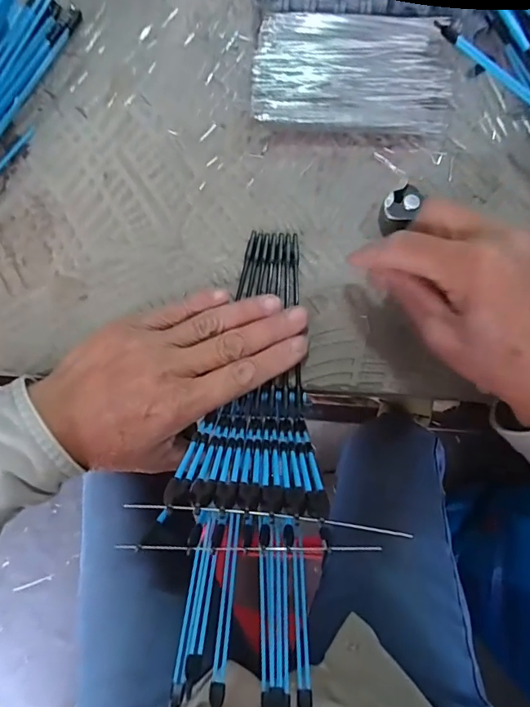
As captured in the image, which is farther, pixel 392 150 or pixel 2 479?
pixel 392 150

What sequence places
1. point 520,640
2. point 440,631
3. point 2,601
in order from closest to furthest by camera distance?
point 440,631
point 520,640
point 2,601

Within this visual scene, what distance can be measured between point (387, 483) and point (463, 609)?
13.2 cm

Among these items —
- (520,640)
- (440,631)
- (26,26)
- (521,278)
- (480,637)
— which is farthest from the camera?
(480,637)

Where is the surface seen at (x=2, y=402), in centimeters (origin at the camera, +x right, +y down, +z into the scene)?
(-13.7, 2.5, 24.0)

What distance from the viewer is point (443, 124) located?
305mm

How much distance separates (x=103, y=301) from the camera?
287 mm

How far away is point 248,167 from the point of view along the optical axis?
0.306 meters

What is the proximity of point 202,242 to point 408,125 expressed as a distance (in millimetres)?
160

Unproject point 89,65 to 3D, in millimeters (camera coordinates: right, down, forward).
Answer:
(-124, -203, 324)

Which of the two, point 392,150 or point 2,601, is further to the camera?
point 2,601

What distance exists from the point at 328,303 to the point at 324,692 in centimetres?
31.5

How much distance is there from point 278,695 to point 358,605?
0.205 meters

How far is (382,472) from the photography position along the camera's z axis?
1.596 feet

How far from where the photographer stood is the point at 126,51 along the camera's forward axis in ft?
1.071

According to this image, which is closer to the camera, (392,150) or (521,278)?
(521,278)

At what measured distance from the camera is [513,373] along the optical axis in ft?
0.672

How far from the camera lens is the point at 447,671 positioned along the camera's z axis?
411mm

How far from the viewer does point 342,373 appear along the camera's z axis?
0.911 ft

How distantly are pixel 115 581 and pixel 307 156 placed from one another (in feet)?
1.343

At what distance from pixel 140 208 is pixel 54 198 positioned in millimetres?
58

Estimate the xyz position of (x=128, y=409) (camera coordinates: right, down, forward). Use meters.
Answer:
(-0.073, 0.030, 0.248)

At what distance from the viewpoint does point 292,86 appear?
0.305 meters
